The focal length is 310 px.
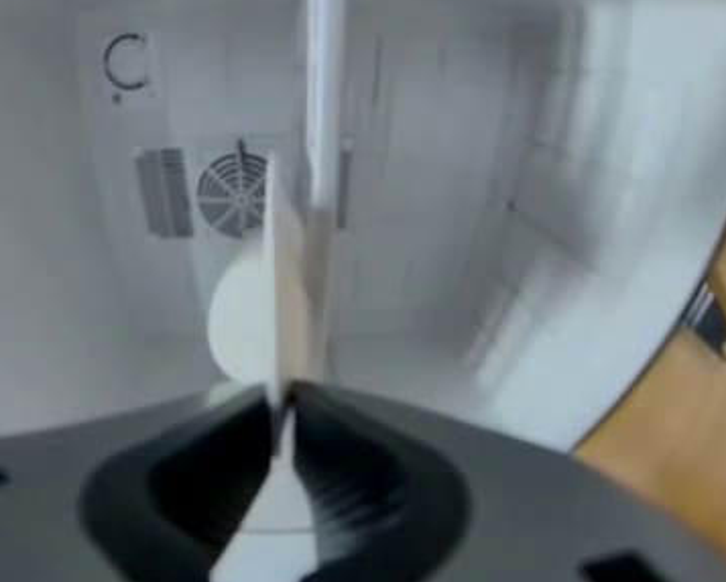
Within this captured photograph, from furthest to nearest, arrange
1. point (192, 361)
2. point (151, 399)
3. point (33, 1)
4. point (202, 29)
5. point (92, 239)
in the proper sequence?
1. point (192, 361)
2. point (151, 399)
3. point (92, 239)
4. point (202, 29)
5. point (33, 1)

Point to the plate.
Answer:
(316,29)

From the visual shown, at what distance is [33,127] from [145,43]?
10.6cm

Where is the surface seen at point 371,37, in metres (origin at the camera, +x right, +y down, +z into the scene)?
(0.017, -0.185, 0.186)

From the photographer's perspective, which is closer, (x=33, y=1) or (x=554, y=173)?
(x=33, y=1)

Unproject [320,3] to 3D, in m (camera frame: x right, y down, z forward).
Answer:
(-0.007, -0.075, 0.060)

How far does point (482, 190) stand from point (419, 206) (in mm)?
67

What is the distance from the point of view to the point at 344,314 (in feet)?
1.131

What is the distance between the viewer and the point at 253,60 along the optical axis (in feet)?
0.576

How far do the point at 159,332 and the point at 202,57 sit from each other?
292 millimetres

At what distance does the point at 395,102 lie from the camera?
222 mm

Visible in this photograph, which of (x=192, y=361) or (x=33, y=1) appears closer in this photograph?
(x=33, y=1)

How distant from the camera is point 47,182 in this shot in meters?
0.128

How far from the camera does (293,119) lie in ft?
0.692

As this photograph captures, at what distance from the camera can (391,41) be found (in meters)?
0.191

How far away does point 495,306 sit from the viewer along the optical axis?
12.22 inches

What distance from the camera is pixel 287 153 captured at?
224 mm

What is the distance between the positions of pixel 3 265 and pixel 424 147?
321 mm
